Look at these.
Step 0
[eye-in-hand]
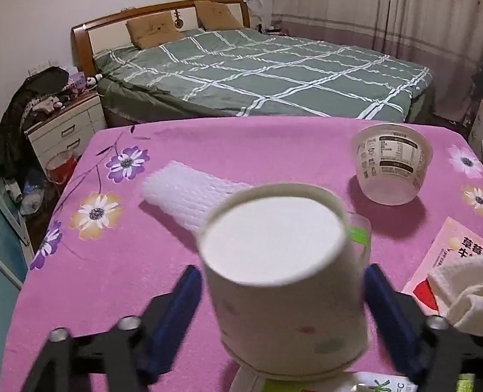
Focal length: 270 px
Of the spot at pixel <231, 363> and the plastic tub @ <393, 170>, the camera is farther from the plastic tub @ <393, 170>.
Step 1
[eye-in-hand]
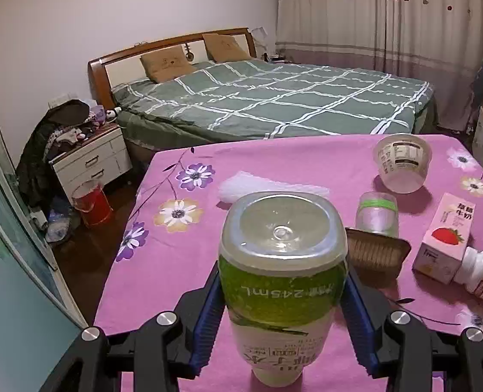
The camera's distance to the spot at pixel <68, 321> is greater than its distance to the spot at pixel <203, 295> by 687 mm.
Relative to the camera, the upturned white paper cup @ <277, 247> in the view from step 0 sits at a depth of 87 mm.
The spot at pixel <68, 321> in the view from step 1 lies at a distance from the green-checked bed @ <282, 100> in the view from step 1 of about 1481 mm.
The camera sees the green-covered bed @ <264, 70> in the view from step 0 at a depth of 1287 mm.
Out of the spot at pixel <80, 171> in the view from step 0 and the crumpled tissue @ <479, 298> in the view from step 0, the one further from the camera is the spot at pixel <80, 171> in the view from step 0.
